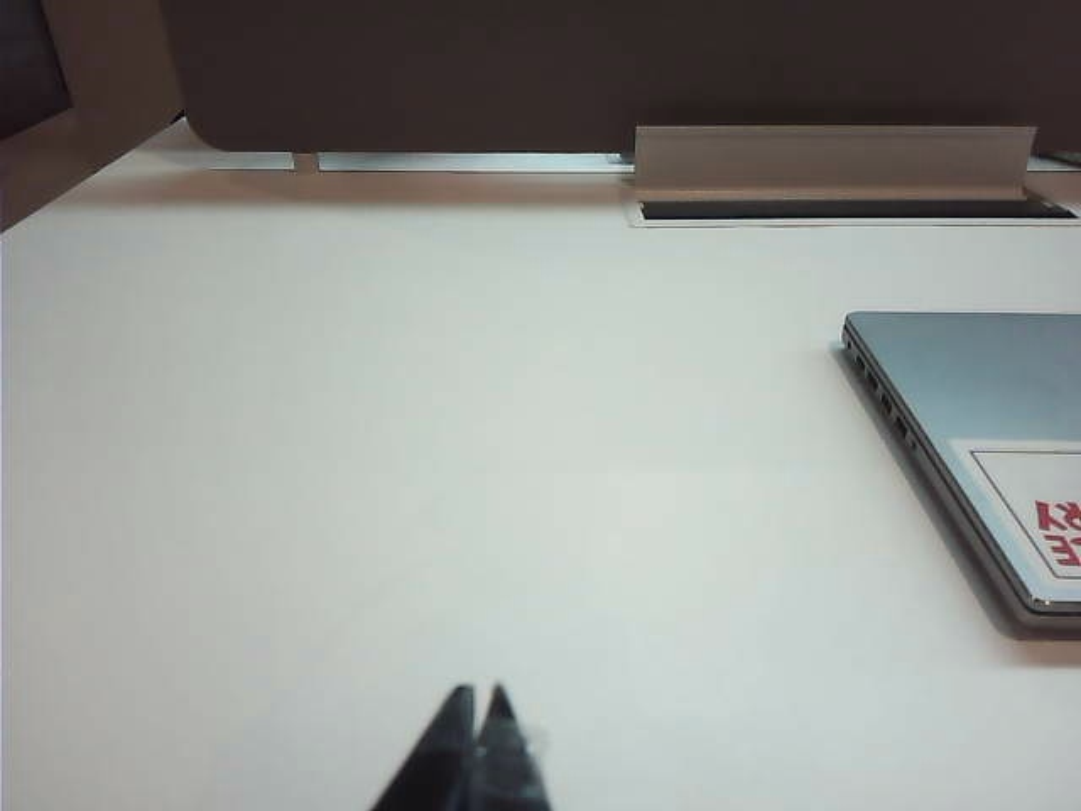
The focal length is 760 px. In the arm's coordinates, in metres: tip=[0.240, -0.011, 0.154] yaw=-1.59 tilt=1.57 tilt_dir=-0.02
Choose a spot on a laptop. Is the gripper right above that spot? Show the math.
Laptop: pixel (977, 389)
Going straight down, the gripper lands: below the image
Offset right in the image: about 0.215 m
Offset up in the image: about 0.277 m
Image right, in the arm's axes = (cos(yaw), sin(yaw)) = (cos(-1.59), sin(-1.59)) = (-0.019, -1.000)
Image up, in the arm's axes = (-sin(yaw), cos(yaw)) = (1.000, -0.019)
Move = offset right * image right + offset up * image up = 0.215 * (-0.019, -1.000) + 0.277 * (1.000, -0.019) = (0.273, -0.220) m
New position = tip + move = (0.240, -0.011) + (0.273, -0.220) = (0.513, -0.231) m
Length of the move = sqrt(0.273^2 + (-0.220)^2) = 0.351 m
Lined up (within 0.02 m)? 0.351 >= 0.02, so no
